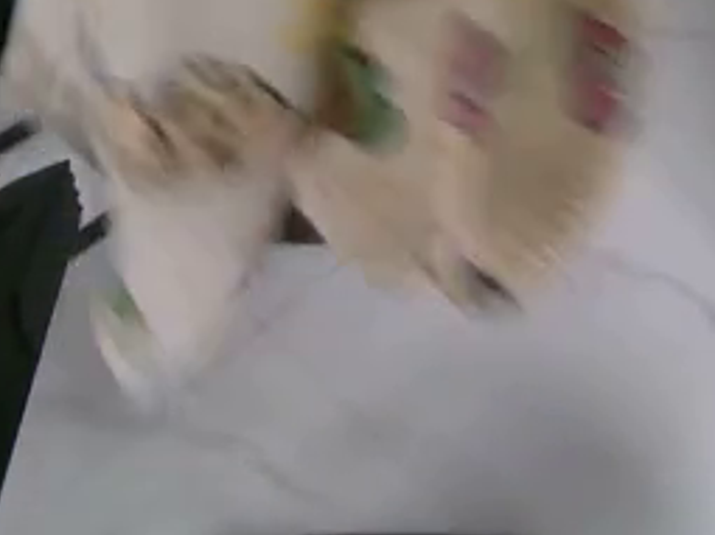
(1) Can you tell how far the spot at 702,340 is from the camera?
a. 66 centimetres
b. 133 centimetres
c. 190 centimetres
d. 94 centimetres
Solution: d
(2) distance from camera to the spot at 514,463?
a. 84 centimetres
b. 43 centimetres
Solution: a
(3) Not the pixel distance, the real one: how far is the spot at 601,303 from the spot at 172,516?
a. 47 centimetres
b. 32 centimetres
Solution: a
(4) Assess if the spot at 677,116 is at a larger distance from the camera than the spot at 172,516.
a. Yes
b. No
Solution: a
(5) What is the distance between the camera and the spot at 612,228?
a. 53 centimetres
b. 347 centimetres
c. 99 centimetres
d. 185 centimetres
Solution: c
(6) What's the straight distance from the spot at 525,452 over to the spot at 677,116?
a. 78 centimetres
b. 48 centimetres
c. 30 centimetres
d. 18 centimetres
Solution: b
